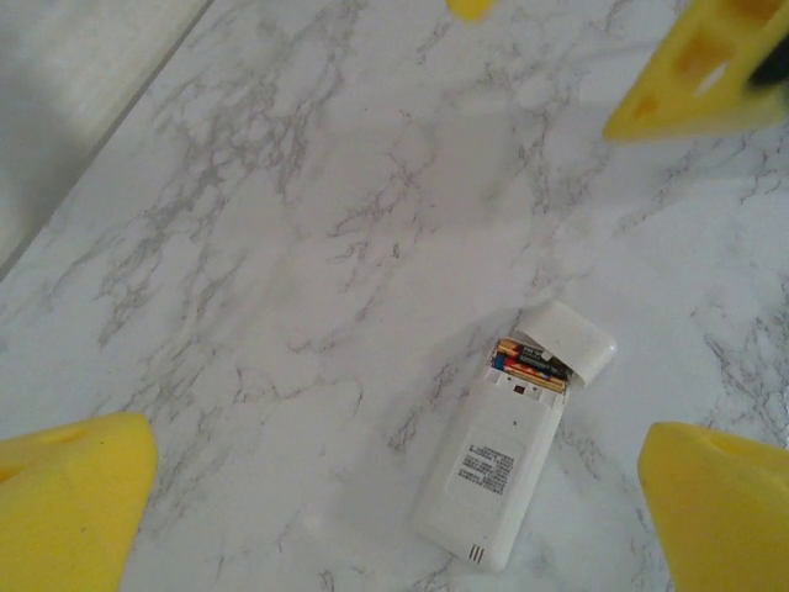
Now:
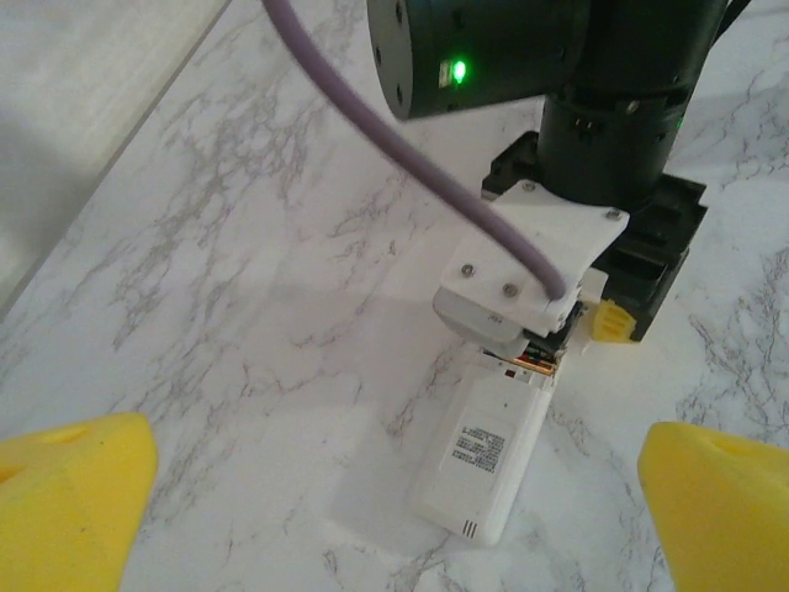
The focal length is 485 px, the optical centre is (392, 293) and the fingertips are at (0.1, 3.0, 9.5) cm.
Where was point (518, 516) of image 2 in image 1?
[525, 539]
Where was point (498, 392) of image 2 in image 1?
[507, 409]
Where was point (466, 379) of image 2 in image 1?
[473, 393]
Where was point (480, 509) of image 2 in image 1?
[487, 533]
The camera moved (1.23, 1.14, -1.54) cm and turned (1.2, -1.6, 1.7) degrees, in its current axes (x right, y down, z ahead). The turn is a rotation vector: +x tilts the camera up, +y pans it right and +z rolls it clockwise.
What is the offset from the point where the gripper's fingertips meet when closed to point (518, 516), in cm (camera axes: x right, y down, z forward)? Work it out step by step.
Match in image 1: (525, 539)
Lens distortion: small
Corrected for the turn = (525, 539) rotated by (-1.2, 1.6, -1.7) degrees = (549, 550)
Parallax in y = 550 - 516 = 34 px
Pixels from centre = 550 - 293 = 257 px
Depth = (focal length · move down - pixels from centre · move ahead) / parallax = (485 · 1.14 - 257 · (-1.54)) / 34 = (552.9 - (-395.78)) / 34 = 948.68 / 34 = 27.9 cm
Right of the camera = (x - centre x) · depth / focal length = (518 - 392) · 27.9 / 485 = 7.2 cm
Down from the camera = (y - centre y) · depth / focal length = (516 - 293) · 27.9 / 485 = 12.8 cm
Offset = (right, down, depth) - fingertips = (7.2, 12.8, 27.9) - (0.1, 3.0, 9.5) = (7.1, 9.8, 18.4) cm
Between the fingers? no
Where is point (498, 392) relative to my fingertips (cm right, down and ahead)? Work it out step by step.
Match in image 1: (507, 409)
Lens distortion: small
Corrected for the turn = (507, 409) rotated by (-1.2, 1.6, -1.7) degrees = (526, 417)
Parallax in x = 526 - 498 = 28 px
Pixels from centre = 526 - 392 = 134 px
Depth = (focal length · move right - pixels from centre · move ahead) / parallax = (485 · 1.23 - 134 · (-1.54)) / 28 = (596.55 - (-206.36)) / 28 = 802.91 / 28 = 28.7 cm
Right of the camera = (x - centre x) · depth / focal length = (498 - 392) · 28.7 / 485 = 6.3 cm
Down from the camera = (y - centre y) · depth / focal length = (392 - 293) · 28.7 / 485 = 5.9 cm
Offset = (right, down, depth) - fingertips = (6.3, 5.9, 28.7) - (0.1, 3.0, 9.5) = (6.2, 2.9, 19.2) cm
Between the fingers? no
